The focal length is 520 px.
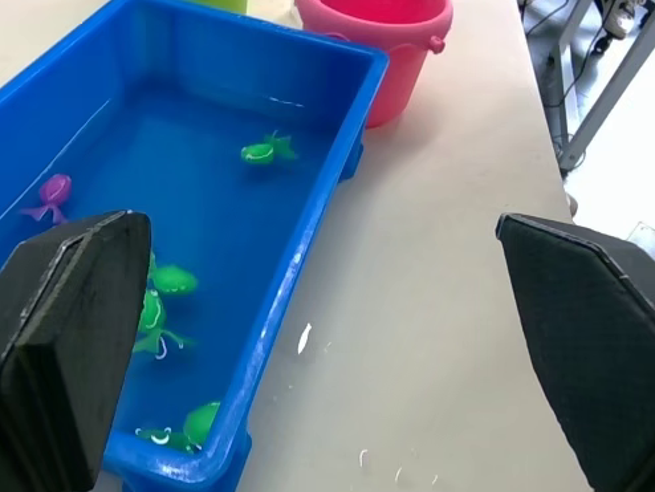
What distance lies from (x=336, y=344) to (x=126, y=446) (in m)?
0.14

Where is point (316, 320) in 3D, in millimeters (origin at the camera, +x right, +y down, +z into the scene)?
(-7, 43, 299)

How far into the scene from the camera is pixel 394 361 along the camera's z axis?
0.29 m

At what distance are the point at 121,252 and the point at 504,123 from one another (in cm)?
44.5

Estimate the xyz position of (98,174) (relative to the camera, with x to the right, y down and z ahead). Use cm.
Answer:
(-14.8, -4.6, 32.9)

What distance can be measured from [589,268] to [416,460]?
20.6 centimetres

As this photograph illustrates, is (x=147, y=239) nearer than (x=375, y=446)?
Yes

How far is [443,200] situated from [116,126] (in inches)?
9.54

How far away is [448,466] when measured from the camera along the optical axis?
0.25 metres

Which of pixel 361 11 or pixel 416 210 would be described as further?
pixel 361 11

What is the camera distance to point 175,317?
272 millimetres

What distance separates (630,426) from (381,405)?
8.39 inches

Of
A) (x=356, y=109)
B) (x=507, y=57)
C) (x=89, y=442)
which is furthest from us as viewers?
(x=507, y=57)

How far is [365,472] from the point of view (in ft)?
0.81

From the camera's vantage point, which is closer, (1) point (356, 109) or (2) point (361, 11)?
(1) point (356, 109)

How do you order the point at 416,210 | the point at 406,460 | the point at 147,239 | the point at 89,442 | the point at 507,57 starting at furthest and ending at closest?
the point at 507,57
the point at 416,210
the point at 406,460
the point at 147,239
the point at 89,442

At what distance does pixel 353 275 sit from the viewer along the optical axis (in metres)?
0.33

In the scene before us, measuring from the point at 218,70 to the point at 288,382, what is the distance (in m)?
0.24

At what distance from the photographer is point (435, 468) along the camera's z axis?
253 millimetres

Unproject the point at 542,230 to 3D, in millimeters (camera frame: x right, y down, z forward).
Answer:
(35, -3, 88)

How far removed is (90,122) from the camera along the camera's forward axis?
35.2 cm

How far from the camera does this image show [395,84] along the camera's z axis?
0.40 metres

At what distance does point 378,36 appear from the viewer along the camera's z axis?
1.192ft
